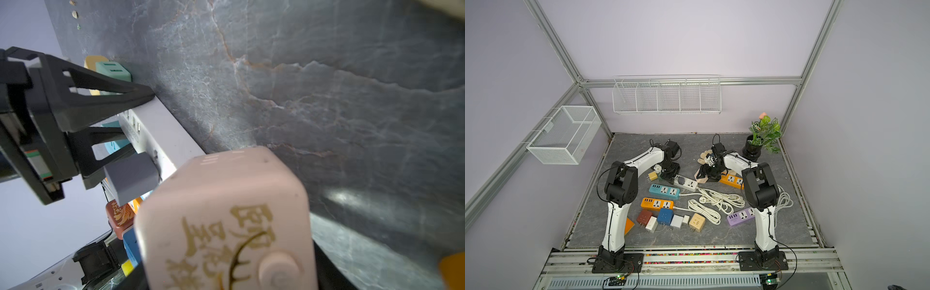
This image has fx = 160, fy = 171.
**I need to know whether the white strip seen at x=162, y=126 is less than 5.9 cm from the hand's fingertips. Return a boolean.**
False

